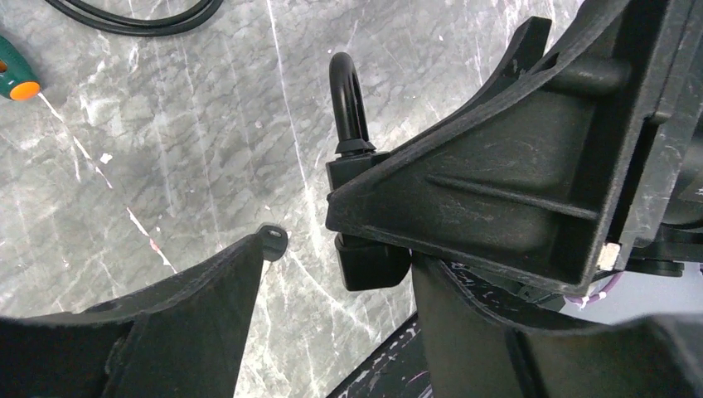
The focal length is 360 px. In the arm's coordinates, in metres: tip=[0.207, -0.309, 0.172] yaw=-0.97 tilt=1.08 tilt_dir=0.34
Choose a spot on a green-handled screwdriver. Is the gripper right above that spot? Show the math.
Green-handled screwdriver: at (21, 87)
Going straight down, the gripper lands at: (335, 243)
Gap right in the picture ≈ -0.152 m
Gap up in the picture ≈ 0.093 m
Picture right, in the arm's axes = (cos(yaw), sin(yaw)) = (cos(-0.97), sin(-0.97)) = (0.565, -0.825)
Picture up, in the arm's axes = (-sin(yaw), cos(yaw)) = (0.825, 0.565)
Move = gap right · picture right + gap up · picture up = -0.152 · (0.565, -0.825) + 0.093 · (0.825, 0.565) = (-0.009, 0.178) m
Goal = tip + move = (0.207, -0.309) + (-0.009, 0.178) = (0.198, -0.131) m
Length of the move = √((-0.009)² + 0.178²) = 0.178 m
Lined up (within 0.02 m)? 0.178 ≥ 0.02, so no
